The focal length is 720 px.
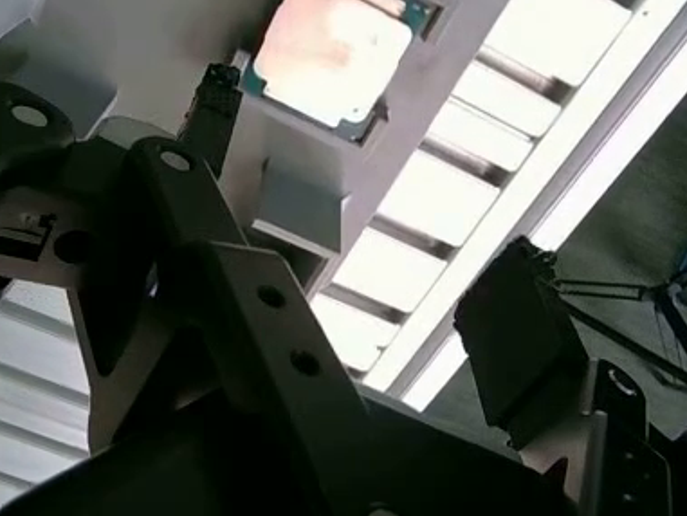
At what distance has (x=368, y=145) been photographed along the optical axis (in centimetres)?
25.5

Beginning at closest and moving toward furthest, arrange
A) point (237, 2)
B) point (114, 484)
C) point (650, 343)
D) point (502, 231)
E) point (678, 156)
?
point (114, 484)
point (237, 2)
point (502, 231)
point (678, 156)
point (650, 343)

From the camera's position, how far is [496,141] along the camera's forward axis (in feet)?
0.906

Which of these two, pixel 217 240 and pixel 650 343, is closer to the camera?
pixel 217 240

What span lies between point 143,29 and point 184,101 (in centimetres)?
2.9

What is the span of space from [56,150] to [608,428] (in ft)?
0.285

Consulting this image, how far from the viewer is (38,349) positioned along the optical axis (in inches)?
13.23

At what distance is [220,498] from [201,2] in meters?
0.207

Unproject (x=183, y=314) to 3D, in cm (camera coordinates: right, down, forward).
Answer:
(-2.0, 0.7, 9.0)

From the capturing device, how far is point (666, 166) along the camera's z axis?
4.014 feet

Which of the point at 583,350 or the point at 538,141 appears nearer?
the point at 583,350

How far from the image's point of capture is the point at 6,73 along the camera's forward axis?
0.254 metres

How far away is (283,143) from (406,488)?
21.0 cm

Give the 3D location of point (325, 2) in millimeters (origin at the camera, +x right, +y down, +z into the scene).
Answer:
(-6, -81, 224)

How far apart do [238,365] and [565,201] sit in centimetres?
23.7

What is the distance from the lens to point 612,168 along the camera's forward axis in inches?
11.11

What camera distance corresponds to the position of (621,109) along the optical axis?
0.269m

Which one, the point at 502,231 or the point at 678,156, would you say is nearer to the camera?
the point at 502,231

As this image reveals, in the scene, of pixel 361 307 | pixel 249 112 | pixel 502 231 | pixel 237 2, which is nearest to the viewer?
pixel 237 2

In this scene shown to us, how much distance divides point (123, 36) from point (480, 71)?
0.128 meters

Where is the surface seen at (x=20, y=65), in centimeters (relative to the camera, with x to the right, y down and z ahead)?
(-11.6, -6.9, 25.0)

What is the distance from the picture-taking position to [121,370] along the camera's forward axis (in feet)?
0.327

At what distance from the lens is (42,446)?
37.5 cm
